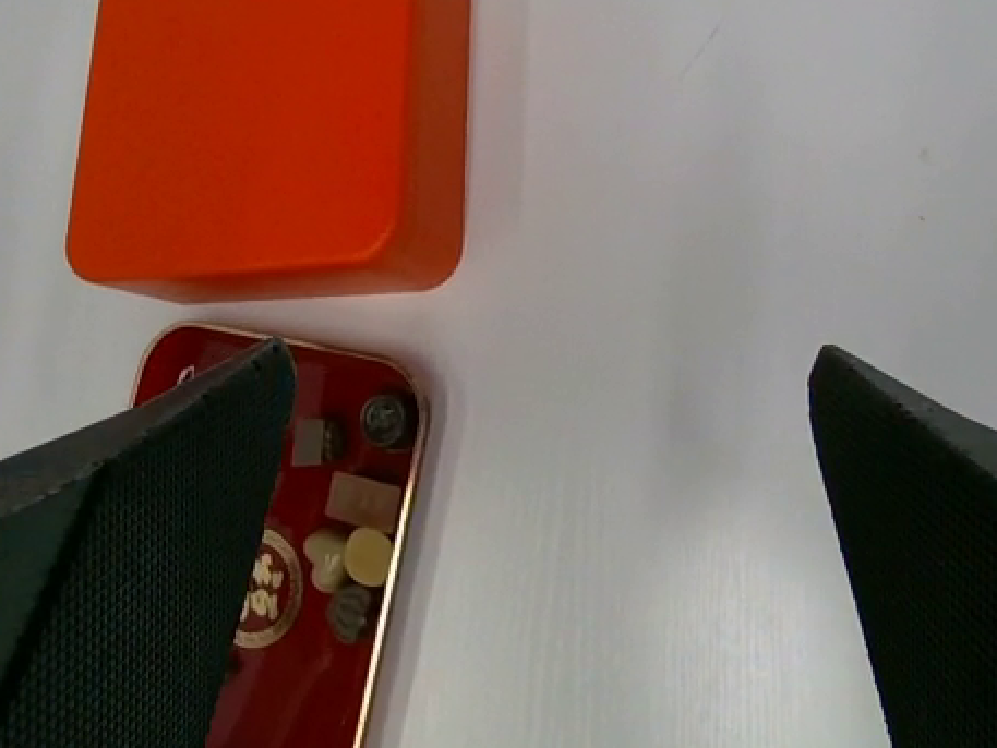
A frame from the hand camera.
> How far does the camera sit from the orange box near x=278, y=125, in m?
~0.385 m.
> How far does the camera sit from the red tray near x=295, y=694, in m?
~0.390 m.
> is the orange box near x=278, y=125 left of the jaws
Yes.
> Looking at the gripper, is the red tray off to its left or its right?
Left.
